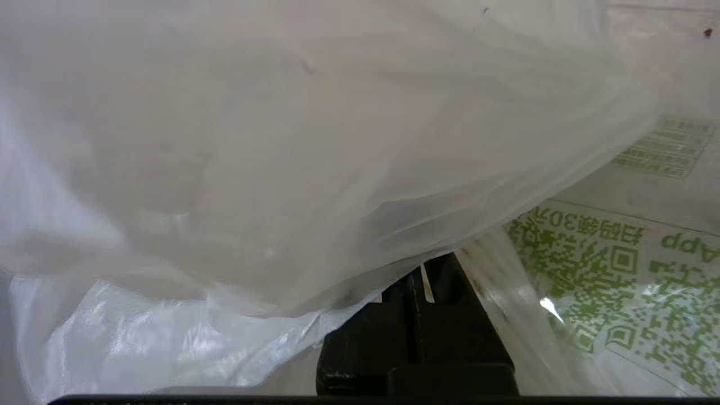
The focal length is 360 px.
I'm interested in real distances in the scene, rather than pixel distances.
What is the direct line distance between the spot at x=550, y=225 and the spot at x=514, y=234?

about 1.9 centimeters

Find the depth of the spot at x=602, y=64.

about 16.0 centimeters

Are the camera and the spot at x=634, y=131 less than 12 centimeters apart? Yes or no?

no

